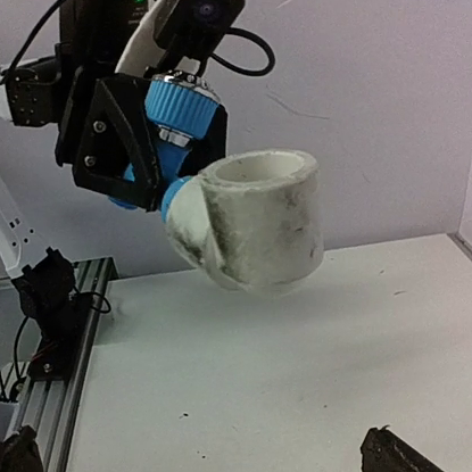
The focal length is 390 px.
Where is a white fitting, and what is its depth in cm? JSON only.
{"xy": [243, 222], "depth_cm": 10.6}
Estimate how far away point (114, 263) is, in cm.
77.7
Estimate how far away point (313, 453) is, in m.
0.404
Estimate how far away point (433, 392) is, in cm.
43.0
